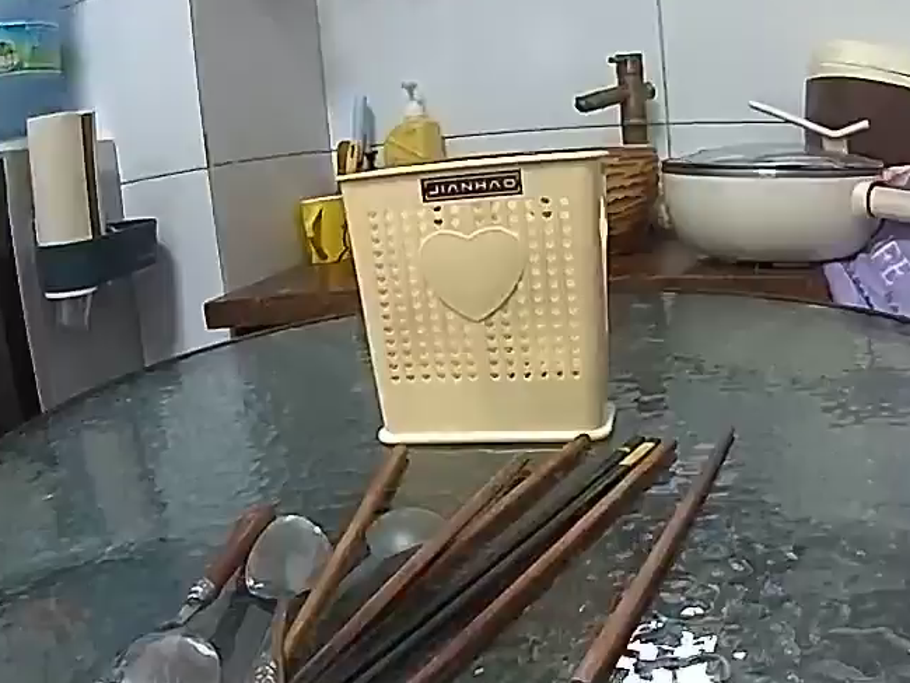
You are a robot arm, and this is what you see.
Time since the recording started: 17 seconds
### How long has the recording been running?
17 seconds

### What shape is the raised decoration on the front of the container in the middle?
A heart

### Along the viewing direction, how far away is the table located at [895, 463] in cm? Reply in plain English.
The depth is 40.8 centimeters.

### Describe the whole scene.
A textured glass table holds a cream container with small holes in it, and several chopsticks and spoons lie in front. Behind it is a brown wooden surface with a white lidded pan, a yellow pump bottle and a woven basket. The wall at the back is covered in light tiles.

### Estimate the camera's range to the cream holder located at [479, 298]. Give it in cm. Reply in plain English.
Approximately 45.4 centimeters.

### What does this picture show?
A cream plastic utensil holder stands on a glass table with chopsticks and spoons lying in front of it.

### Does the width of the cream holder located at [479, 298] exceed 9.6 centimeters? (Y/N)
Y

